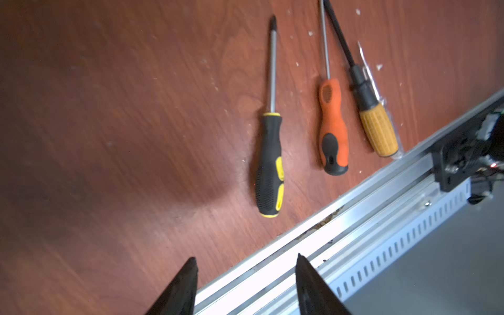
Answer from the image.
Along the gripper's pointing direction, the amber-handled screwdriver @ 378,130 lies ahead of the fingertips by 11.1 centimeters.
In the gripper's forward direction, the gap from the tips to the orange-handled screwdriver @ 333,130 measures 9.5 centimeters.
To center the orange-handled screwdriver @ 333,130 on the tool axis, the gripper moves 8.0 centimeters right and 3.8 centimeters up.
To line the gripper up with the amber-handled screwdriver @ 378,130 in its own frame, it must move 3.3 centimeters up.
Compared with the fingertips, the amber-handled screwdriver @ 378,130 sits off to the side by 13.4 centimeters right.
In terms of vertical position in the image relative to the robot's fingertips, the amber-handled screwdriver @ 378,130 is further up.
